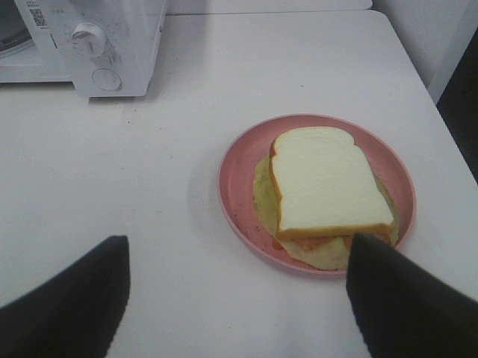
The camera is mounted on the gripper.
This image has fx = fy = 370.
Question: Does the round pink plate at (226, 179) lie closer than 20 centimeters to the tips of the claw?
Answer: no

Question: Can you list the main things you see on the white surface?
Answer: pink plate, sandwich, grey appliance with a knob

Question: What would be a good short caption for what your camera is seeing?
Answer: A sandwich made with white bread sits on a pink plate on a white table.

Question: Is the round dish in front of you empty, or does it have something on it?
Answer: It has something on it

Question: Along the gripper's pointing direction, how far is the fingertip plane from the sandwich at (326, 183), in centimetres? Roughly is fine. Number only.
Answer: 24

